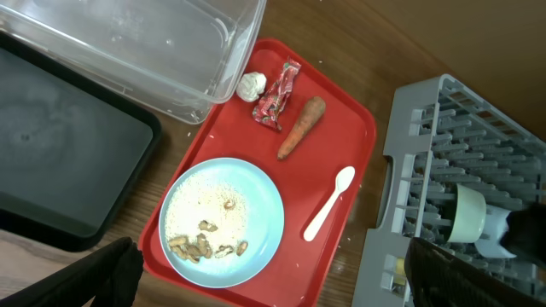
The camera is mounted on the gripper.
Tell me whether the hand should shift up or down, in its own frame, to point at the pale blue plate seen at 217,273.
down
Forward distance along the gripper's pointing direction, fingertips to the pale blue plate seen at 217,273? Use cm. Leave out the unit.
21.0
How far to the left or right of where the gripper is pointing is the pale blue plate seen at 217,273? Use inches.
left by 3.2
